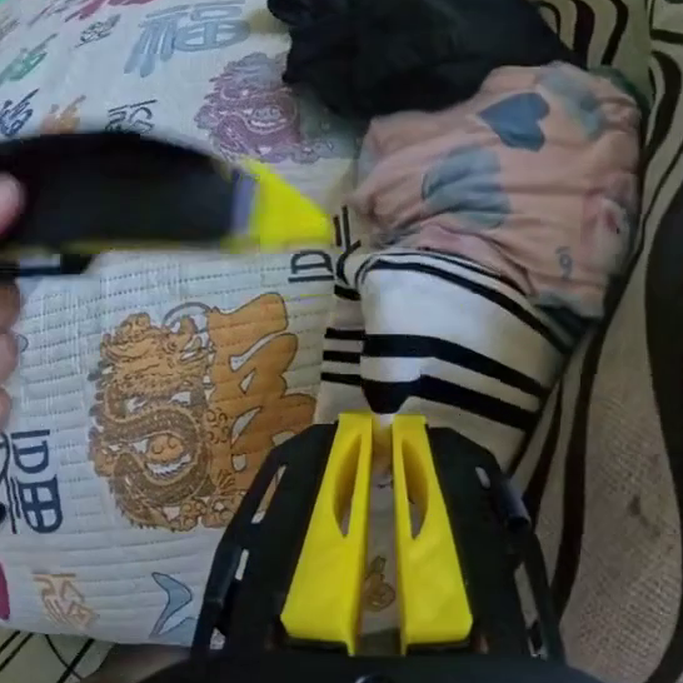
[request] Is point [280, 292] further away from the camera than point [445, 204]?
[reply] yes
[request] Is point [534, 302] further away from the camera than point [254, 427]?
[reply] no
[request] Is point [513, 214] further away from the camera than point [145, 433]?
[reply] no
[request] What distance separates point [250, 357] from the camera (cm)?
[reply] approximately 27.2 centimetres
